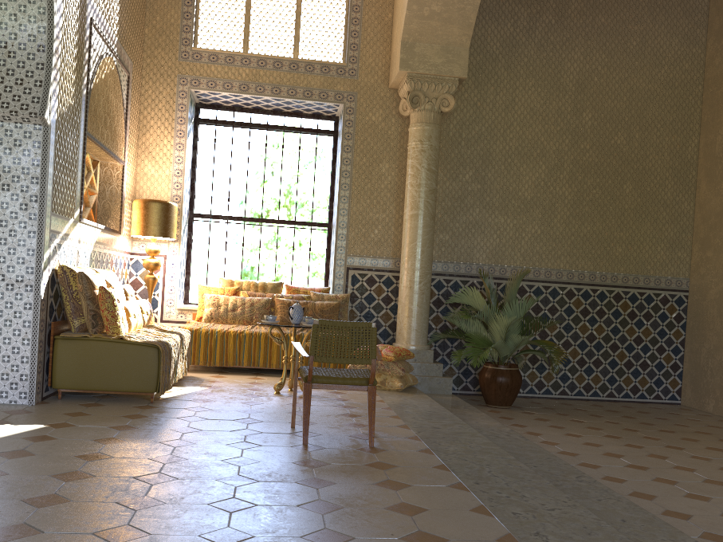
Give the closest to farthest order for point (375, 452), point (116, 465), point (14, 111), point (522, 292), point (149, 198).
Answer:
point (116, 465), point (375, 452), point (14, 111), point (149, 198), point (522, 292)

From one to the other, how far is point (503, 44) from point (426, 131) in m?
2.72

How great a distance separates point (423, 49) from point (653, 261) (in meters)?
6.19

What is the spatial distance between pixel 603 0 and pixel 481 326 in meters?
7.05

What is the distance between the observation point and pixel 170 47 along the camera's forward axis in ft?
42.6

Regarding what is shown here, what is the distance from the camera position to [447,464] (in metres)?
6.25

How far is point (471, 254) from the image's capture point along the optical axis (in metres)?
13.6

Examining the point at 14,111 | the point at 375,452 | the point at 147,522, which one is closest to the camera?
the point at 147,522

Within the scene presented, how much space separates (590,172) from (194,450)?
10.4 m

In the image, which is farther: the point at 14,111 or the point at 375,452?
the point at 14,111

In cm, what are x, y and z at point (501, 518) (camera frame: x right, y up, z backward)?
(97, -170, -477)

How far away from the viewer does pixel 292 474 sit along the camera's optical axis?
558 cm

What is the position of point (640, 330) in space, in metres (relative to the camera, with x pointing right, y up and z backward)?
(5.55, -1.18, -13.98)

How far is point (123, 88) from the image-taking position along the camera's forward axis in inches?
454

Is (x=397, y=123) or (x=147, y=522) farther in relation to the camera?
(x=397, y=123)

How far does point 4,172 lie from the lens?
7807 millimetres

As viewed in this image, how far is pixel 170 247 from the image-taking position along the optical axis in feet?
42.3

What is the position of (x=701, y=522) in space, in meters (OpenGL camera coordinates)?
(3.04, -2.24, -6.18)

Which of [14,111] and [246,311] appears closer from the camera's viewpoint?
[14,111]

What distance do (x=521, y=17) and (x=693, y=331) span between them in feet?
22.9

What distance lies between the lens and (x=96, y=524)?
4180mm

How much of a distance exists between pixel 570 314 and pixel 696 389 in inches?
111

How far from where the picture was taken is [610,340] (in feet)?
45.6
